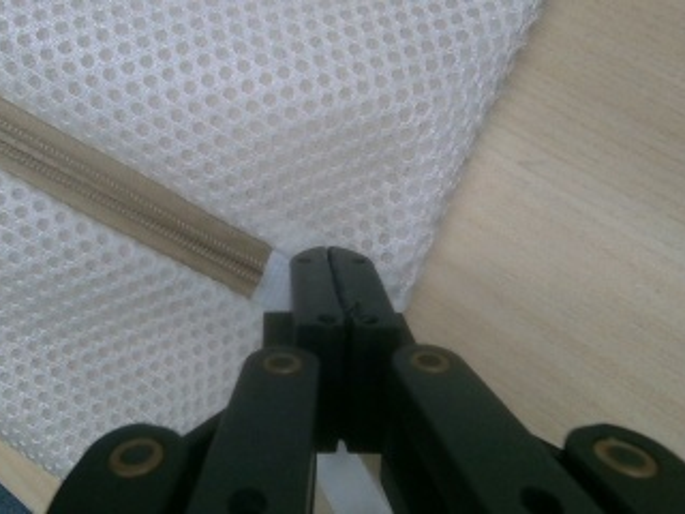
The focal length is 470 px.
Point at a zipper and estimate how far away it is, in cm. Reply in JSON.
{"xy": [249, 264], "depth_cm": 10.0}
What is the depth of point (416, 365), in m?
0.064
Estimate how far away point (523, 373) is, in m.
0.107
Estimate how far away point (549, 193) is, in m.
0.108
